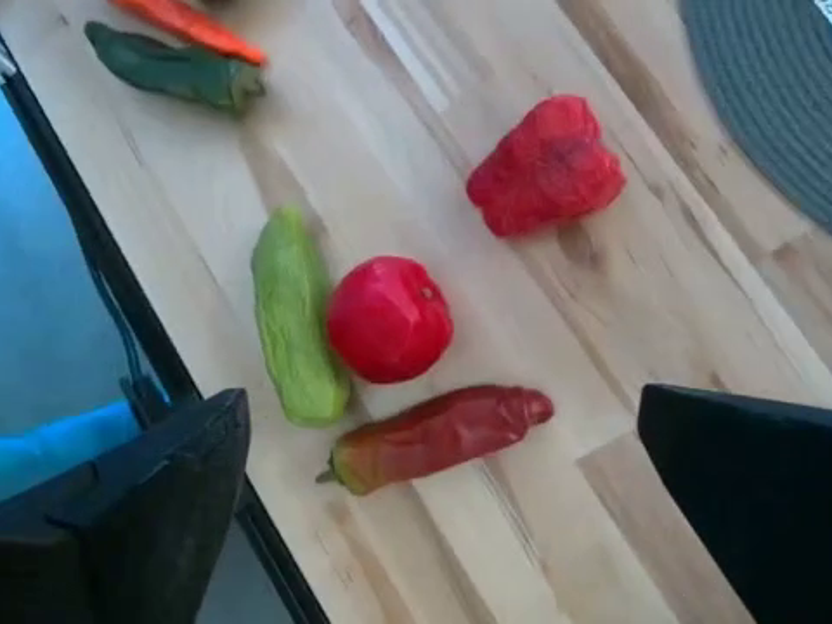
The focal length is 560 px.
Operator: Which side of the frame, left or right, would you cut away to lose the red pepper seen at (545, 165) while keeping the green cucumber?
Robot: right
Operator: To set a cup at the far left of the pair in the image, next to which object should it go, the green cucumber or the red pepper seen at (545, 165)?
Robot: the green cucumber
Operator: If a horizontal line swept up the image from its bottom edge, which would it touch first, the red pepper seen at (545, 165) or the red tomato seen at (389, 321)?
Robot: the red tomato
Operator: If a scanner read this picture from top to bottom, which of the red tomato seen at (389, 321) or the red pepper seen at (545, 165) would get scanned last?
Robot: the red tomato
